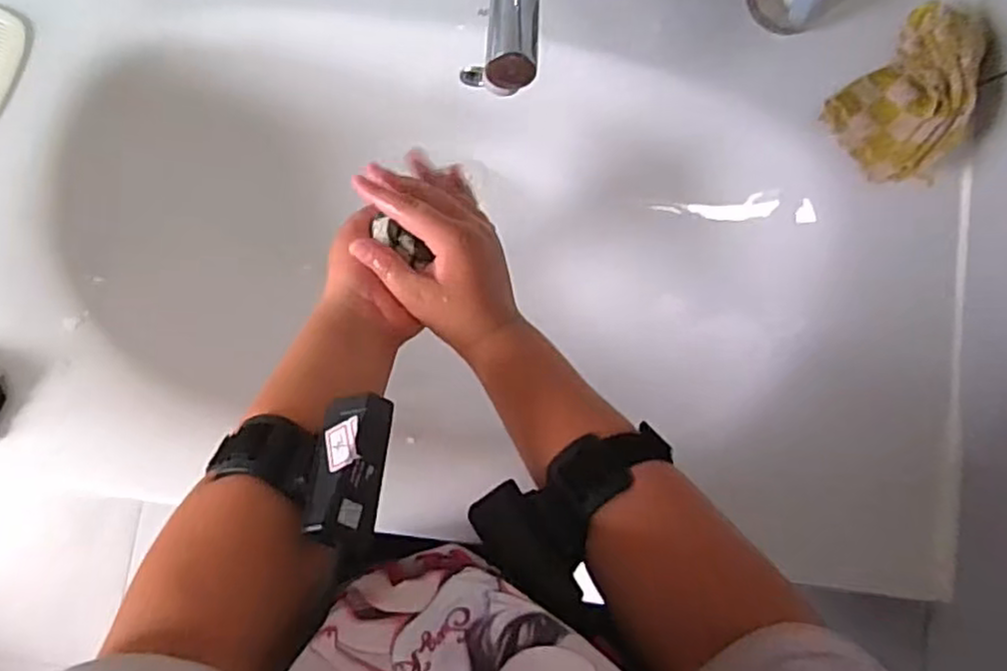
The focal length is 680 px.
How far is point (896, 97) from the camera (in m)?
0.496
